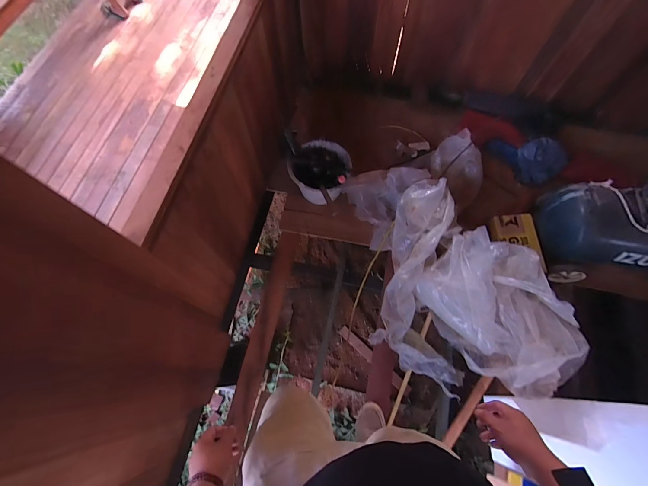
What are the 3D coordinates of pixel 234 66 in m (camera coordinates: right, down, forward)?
(-0.296, -0.579, 1.029)

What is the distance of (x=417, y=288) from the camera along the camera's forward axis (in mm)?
1224

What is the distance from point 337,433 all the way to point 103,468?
4.871 feet

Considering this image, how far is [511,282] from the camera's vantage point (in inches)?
45.15

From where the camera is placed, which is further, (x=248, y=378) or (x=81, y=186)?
(x=81, y=186)

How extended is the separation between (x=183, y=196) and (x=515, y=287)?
115.8cm

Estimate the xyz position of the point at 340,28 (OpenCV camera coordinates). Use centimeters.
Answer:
(8.8, -112.1, 163.9)

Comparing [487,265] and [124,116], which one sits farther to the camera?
[124,116]

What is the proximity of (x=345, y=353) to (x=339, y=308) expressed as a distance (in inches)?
11.65

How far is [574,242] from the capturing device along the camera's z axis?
1.18m

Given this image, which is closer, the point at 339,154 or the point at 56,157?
the point at 339,154

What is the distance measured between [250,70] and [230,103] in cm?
20.0

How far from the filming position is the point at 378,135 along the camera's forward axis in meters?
1.65

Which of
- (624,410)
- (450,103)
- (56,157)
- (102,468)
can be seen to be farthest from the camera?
(56,157)

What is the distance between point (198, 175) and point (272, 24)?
820 millimetres

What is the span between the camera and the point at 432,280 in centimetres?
117.6

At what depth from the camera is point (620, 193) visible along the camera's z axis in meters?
1.13

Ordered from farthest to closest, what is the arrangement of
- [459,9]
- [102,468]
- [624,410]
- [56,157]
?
[56,157]
[459,9]
[624,410]
[102,468]

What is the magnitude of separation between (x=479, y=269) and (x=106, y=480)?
1306 mm

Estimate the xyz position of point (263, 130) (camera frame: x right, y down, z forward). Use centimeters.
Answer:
(-27.5, -51.2, 142.4)

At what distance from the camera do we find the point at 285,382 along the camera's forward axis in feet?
6.43

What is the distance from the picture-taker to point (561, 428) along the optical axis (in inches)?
44.78

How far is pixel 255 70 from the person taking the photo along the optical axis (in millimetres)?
1189
